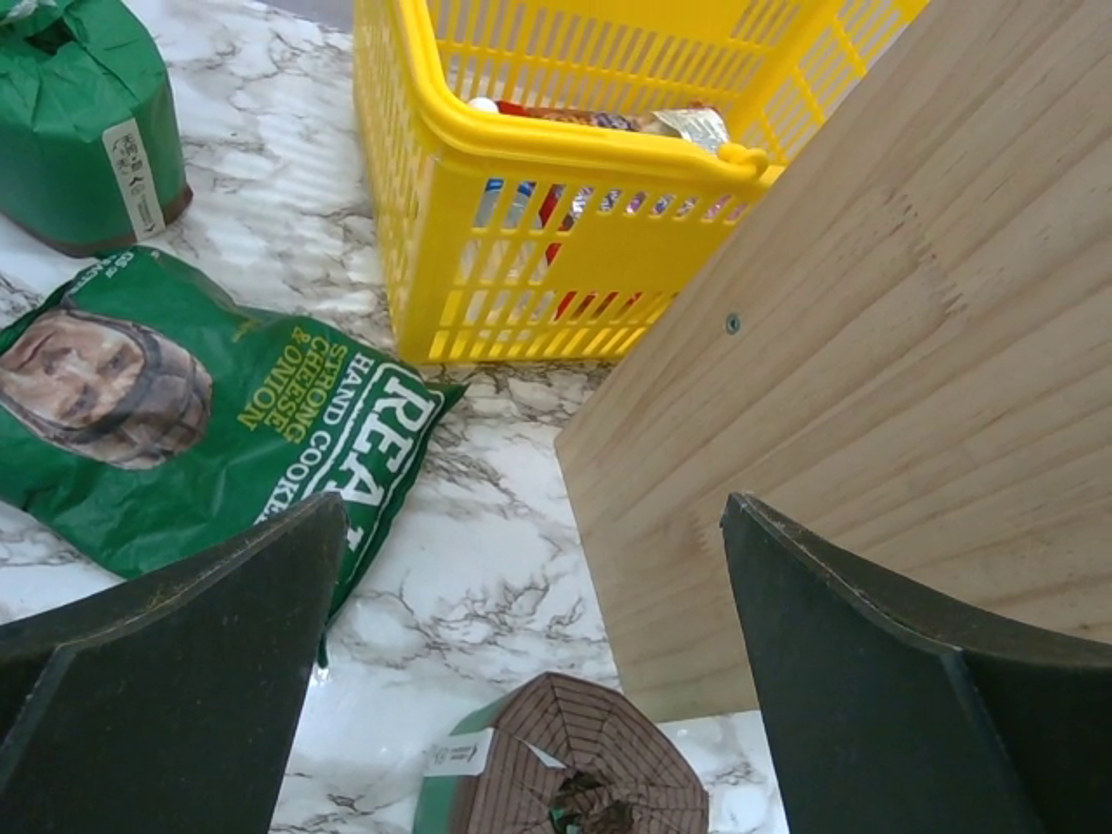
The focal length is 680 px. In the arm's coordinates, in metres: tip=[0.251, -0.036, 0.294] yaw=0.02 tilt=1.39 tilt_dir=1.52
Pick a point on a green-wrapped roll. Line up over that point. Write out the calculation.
Green-wrapped roll: at (91, 146)
Where the gripper would land: (367, 687)
Gap right in the image ≈ -0.188 m
Gap up in the image ≈ 0.241 m
Image right, in the arm's axes = (cos(yaw), sin(yaw)) = (cos(0.02), sin(0.02)) = (1.000, 0.020)
Image up, in the arm's axes = (-sin(yaw), cos(yaw)) = (-0.020, 1.000)
Move = gap right × image right + gap up × image up = -0.188 × (1.000, 0.020) + 0.241 × (-0.020, 1.000) = (-0.193, 0.237) m
New position = tip + move = (0.251, -0.036) + (-0.193, 0.237) = (0.058, 0.201) m
Distance to move = √((-0.193)² + 0.237²) = 0.306 m
Already lined up (within 0.02 m)? 0.306 ≥ 0.02, so no
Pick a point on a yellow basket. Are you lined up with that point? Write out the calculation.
Yellow basket: at (492, 278)
Where the gripper would land: (367, 687)
Gap right in the image ≈ 0.025 m
Gap up in the image ≈ 0.202 m
Image right, in the arm's axes = (cos(yaw), sin(yaw)) = (cos(0.02), sin(0.02)) = (1.000, 0.020)
Image up, in the arm's axes = (-sin(yaw), cos(yaw)) = (-0.020, 1.000)
Move = gap right × image right + gap up × image up = 0.025 × (1.000, 0.020) + 0.202 × (-0.020, 1.000) = (0.021, 0.203) m
New position = tip + move = (0.251, -0.036) + (0.021, 0.203) = (0.272, 0.167) m
Distance to move = √(0.021² + 0.203²) = 0.204 m
Lined up (within 0.02 m)? 0.204 ≥ 0.02, so no
